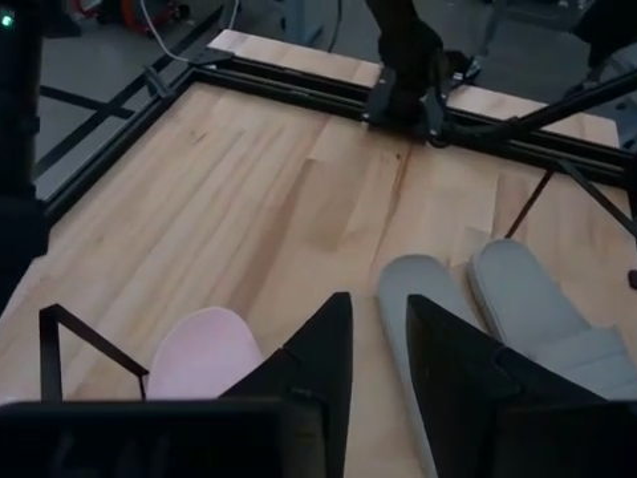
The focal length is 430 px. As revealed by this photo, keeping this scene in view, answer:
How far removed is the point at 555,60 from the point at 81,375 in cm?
286.9

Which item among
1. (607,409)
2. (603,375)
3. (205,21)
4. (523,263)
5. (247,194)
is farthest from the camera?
(205,21)

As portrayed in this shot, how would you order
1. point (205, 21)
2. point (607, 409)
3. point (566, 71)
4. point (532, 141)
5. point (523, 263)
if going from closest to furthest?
point (607, 409)
point (523, 263)
point (532, 141)
point (566, 71)
point (205, 21)

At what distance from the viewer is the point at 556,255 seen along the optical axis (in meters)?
0.550

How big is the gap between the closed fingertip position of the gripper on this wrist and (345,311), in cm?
1.9

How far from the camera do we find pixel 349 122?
0.709 metres

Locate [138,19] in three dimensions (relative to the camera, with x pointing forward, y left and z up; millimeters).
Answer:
(2523, 1033, 1265)

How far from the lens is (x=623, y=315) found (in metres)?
0.495

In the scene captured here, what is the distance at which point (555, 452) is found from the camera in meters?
0.043

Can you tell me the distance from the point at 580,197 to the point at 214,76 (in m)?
0.624

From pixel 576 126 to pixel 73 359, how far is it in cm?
81.2

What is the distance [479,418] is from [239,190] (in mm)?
562

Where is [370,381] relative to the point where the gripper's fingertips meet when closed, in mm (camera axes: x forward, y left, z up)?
(282, -33, -111)

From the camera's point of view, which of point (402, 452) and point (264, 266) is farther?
point (264, 266)

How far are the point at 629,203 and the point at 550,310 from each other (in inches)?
13.27

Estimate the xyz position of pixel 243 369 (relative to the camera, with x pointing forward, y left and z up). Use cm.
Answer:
(36.4, 6.3, -11.0)

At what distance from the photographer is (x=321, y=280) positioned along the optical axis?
0.511m

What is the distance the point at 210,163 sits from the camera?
2.069 feet

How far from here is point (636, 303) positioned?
1.664 feet

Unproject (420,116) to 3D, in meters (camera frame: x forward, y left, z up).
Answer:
(0.677, -0.162, 0.195)

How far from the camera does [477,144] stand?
67.0 cm

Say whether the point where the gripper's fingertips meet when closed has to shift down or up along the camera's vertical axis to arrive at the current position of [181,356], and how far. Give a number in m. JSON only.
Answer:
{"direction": "down", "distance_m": 0.082}

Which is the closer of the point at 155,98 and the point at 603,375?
the point at 603,375

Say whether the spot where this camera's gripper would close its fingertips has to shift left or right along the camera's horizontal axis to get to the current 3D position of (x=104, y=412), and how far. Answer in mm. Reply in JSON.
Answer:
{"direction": "left", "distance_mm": 33}

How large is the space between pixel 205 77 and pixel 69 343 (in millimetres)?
494

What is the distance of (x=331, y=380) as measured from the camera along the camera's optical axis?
0.210 feet

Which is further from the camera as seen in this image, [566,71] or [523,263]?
[566,71]
